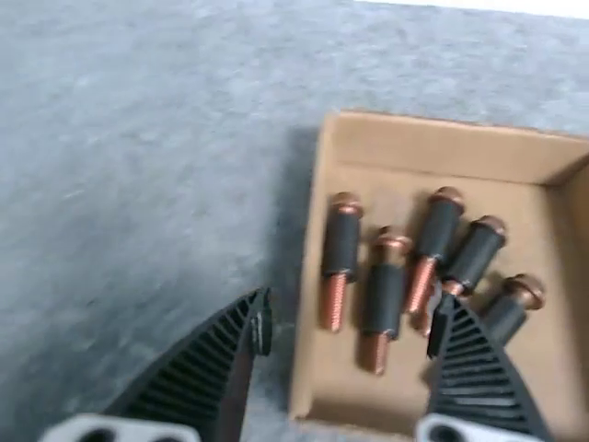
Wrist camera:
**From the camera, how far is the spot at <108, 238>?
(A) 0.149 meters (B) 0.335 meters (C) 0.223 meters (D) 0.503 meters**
(C)

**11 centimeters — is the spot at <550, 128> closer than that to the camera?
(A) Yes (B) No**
(B)

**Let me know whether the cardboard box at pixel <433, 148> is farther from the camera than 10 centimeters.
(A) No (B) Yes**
(B)

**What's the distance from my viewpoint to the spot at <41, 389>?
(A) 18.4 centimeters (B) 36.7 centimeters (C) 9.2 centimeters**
(A)

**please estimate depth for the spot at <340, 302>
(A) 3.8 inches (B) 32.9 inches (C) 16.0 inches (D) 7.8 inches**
(D)

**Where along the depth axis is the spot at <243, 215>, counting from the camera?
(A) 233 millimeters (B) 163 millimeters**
(A)

